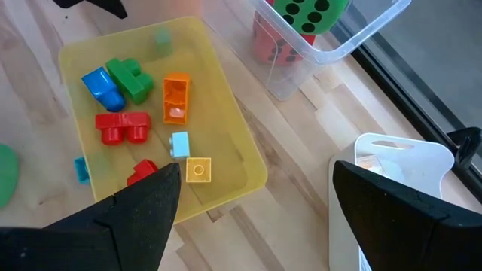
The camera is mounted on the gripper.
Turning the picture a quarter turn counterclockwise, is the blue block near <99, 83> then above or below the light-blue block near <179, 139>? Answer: Below
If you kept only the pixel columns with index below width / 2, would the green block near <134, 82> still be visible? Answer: Yes
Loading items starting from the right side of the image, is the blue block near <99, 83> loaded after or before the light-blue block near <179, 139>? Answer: After
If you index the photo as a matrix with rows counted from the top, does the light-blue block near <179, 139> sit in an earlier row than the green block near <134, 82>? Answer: No
